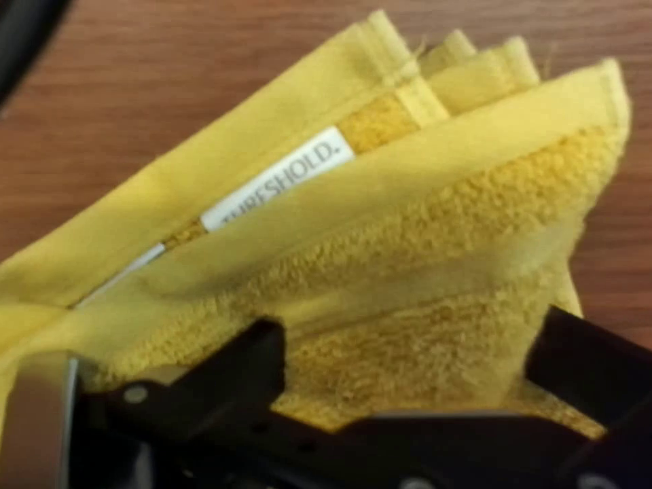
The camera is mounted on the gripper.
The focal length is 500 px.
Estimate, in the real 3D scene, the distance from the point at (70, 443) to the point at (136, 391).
It's about 0.7 inches.
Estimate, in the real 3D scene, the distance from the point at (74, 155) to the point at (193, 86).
It's about 1.7 inches.
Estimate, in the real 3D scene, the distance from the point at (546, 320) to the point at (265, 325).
It's about 3.2 inches.
